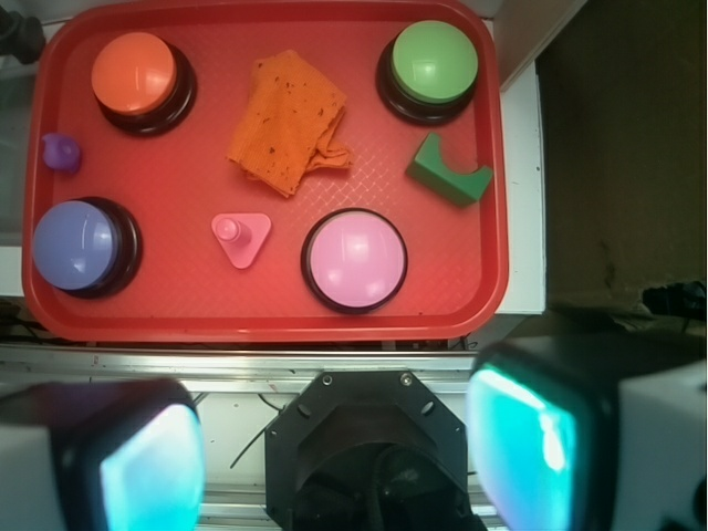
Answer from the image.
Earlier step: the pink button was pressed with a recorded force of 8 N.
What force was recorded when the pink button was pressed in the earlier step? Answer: 8 N.
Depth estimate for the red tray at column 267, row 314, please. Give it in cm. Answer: 28.5 centimetres
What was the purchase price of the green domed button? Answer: The price of the green domed button cannot be determined from the photo.
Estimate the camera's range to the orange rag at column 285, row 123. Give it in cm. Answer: 27.2 centimetres
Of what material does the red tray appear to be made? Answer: The red tray appears to be made of plastic.
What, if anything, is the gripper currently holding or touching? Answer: Nothing.
